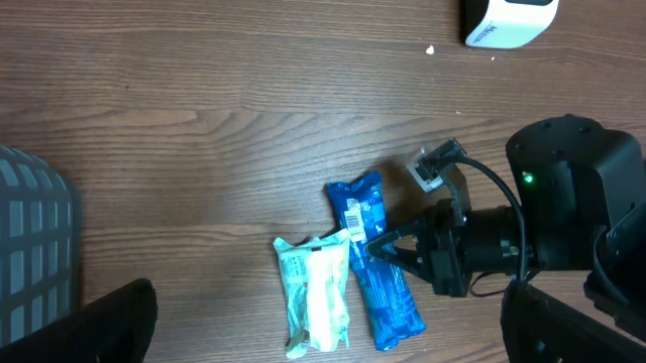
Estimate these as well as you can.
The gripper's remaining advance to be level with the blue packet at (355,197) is 9 in.
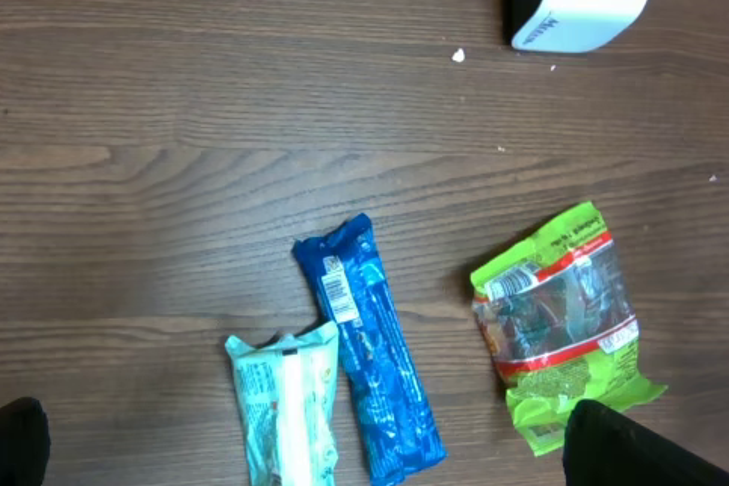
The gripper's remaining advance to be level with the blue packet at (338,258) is 10 in.
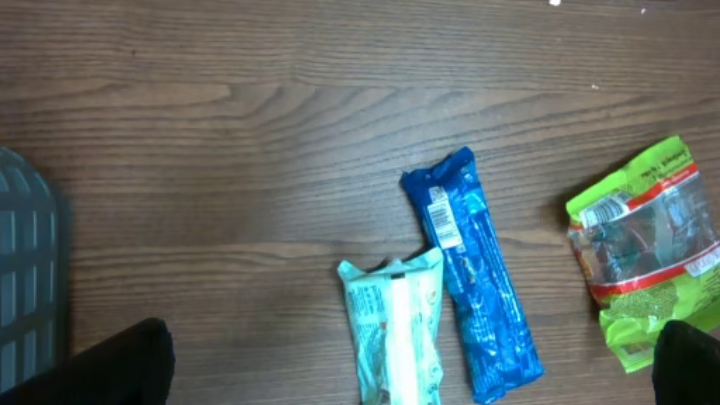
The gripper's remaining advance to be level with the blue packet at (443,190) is 10 in.
